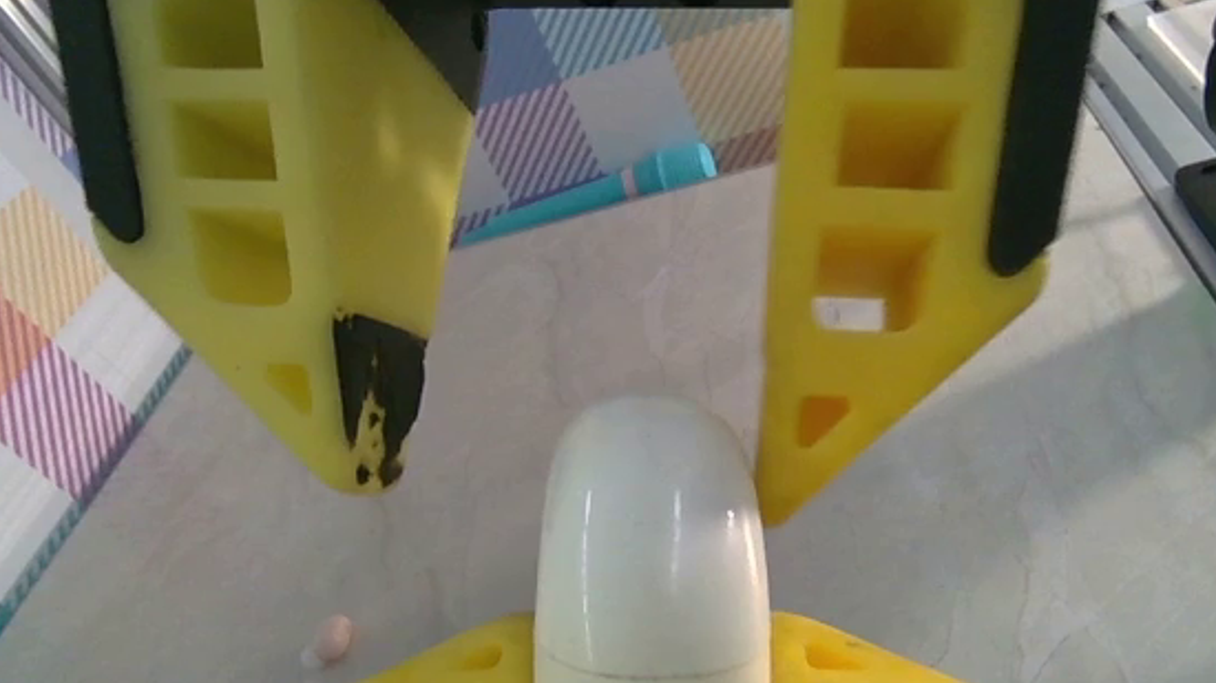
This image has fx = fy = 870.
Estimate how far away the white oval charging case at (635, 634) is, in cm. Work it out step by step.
Real span ≈ 1.9 cm
Edge pixels: (533, 634), (770, 634)
Span in the image = 770 - 533 = 237 px
Depth = focal length × real span / span in the image = 870 × 1.9 / 237 = 7.0 cm
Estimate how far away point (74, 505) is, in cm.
63.9
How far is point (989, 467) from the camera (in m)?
0.38
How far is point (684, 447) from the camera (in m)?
0.08
